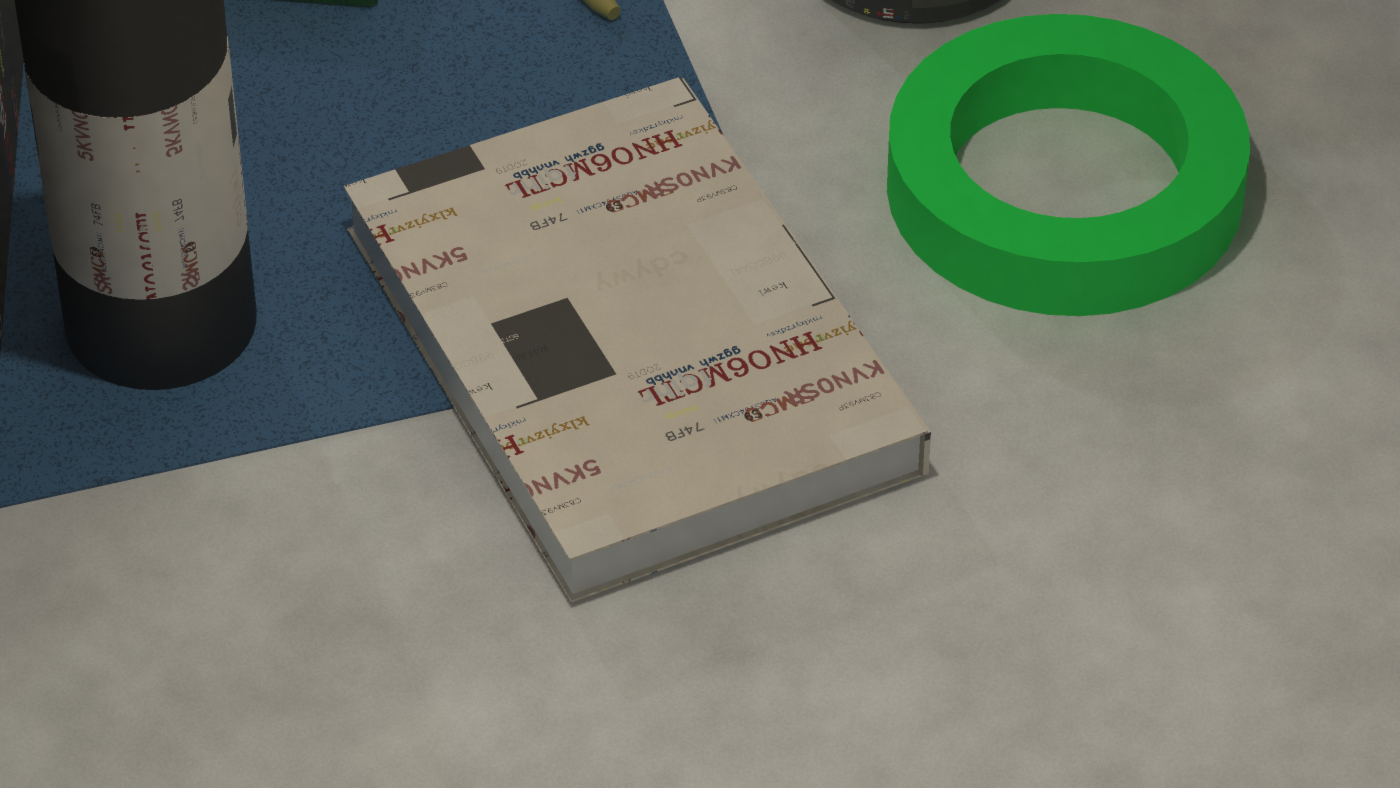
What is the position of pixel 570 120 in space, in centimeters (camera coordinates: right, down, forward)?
(-4.2, -8.8, 141.4)

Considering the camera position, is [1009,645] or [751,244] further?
[751,244]

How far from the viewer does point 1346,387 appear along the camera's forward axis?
1.362 metres

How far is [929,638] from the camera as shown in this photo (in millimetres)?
1292

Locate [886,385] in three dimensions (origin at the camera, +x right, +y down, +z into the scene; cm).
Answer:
(5.6, -0.3, 133.4)

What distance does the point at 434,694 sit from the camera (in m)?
1.278

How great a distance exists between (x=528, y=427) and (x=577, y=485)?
2.8 centimetres

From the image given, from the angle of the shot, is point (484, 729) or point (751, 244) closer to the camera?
point (484, 729)

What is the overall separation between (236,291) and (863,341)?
0.193m

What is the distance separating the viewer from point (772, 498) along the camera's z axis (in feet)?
4.308

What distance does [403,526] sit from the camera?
1.323 meters

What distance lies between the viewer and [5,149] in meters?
1.403

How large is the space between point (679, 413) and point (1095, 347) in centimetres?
13.9

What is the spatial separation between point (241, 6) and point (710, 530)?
289 mm

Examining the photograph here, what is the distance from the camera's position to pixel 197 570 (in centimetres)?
131.1

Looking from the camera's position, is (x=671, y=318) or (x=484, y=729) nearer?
(x=484, y=729)

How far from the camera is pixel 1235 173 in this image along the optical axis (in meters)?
1.392

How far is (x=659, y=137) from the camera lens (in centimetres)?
140.9

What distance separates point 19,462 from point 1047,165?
0.345 m

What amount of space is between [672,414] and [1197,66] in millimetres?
227

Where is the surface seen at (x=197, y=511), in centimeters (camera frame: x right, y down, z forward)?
(-15.1, 3.5, 132.7)
